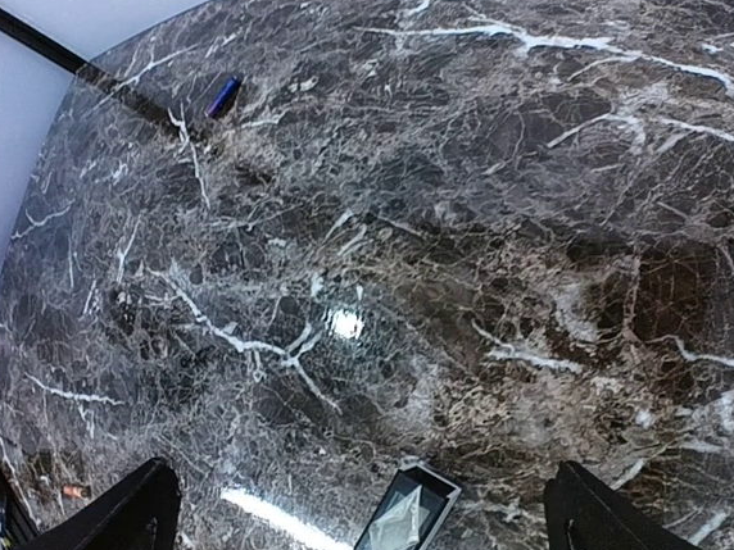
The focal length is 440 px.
| the dark blue battery relative to gripper | left: 0.12 metres, then up: 0.08 metres, then forward: 0.34 metres |
